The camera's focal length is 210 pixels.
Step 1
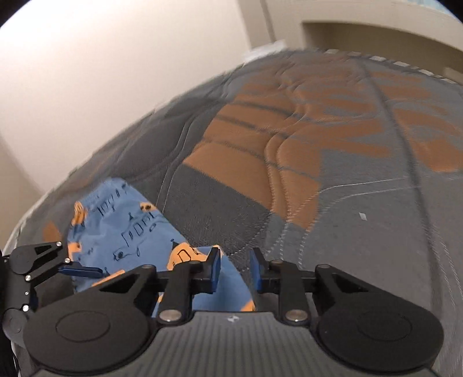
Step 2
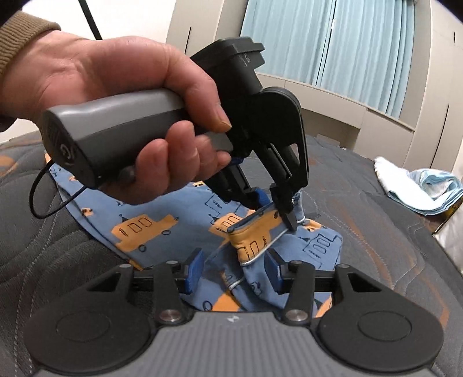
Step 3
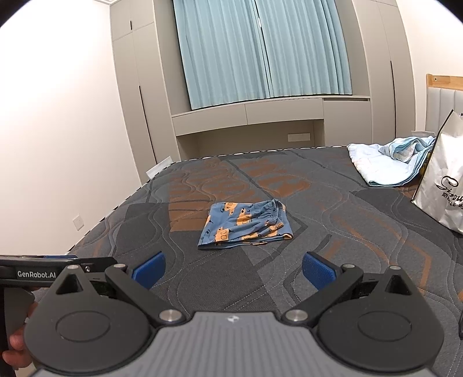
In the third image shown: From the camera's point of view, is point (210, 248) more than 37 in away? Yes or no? no
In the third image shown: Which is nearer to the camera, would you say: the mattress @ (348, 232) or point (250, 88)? The mattress @ (348, 232) is closer.
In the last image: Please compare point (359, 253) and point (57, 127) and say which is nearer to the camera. Should be point (359, 253).
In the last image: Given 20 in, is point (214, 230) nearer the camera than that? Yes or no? no
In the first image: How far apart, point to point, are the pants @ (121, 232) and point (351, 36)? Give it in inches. ~75.7 in
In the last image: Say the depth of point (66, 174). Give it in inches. I'd estimate 50.5 in.
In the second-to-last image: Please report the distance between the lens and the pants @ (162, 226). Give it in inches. The pants @ (162, 226) sits about 8.9 in away.
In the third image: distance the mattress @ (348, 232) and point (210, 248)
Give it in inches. About 16.3 in, straight-line.
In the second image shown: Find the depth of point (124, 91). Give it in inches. Looks like 3.9 in.
